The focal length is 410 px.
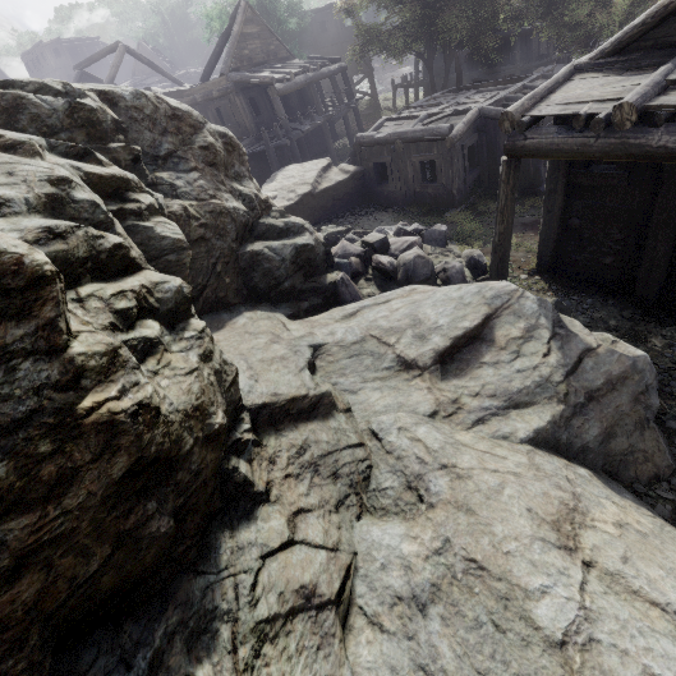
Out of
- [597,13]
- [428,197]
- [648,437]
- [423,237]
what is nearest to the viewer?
[648,437]

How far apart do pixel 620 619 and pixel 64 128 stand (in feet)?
29.6

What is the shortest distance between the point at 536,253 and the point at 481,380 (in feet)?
23.7

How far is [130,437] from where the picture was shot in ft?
8.88

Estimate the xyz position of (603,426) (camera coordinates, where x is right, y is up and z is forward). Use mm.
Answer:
(4239, -1394, 6304)

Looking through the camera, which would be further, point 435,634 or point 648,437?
point 648,437

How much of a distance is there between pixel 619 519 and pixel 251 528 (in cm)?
433

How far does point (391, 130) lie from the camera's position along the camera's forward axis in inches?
630

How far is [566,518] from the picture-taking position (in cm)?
454

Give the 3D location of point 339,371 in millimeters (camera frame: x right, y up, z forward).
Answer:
(42, -550, 6971)

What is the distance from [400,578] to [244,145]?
21534 millimetres

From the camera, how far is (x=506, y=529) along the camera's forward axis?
14.1 ft

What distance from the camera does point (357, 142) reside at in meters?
17.1

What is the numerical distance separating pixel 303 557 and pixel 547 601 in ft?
7.63

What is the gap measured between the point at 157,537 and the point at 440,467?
3156 mm

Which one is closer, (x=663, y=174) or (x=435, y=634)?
(x=435, y=634)

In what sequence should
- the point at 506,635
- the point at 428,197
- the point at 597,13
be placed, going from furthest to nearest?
the point at 597,13, the point at 428,197, the point at 506,635

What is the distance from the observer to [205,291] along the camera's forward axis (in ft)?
25.6

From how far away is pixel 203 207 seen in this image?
7.77 meters

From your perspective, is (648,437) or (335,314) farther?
(335,314)

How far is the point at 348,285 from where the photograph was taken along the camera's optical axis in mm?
10342

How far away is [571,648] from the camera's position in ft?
11.3

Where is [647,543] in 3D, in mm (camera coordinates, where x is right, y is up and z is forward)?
(3542, -2344, 4547)
